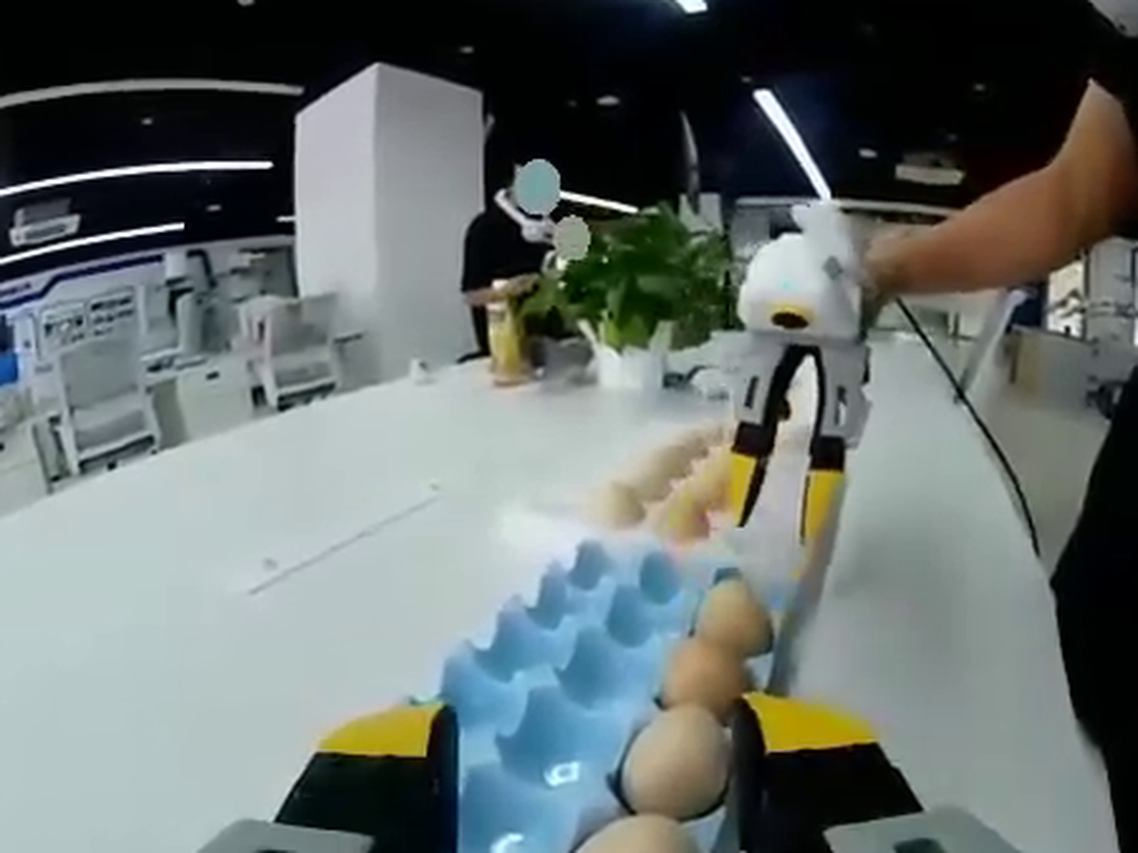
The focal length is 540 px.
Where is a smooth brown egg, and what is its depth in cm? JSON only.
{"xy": [733, 617], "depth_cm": 24.7}
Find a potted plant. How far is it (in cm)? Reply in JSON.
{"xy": [649, 288], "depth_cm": 80.4}
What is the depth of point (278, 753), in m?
0.206
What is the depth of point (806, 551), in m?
0.342
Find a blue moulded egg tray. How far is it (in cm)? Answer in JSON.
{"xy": [553, 697], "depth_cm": 21.6}
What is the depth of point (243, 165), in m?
3.581
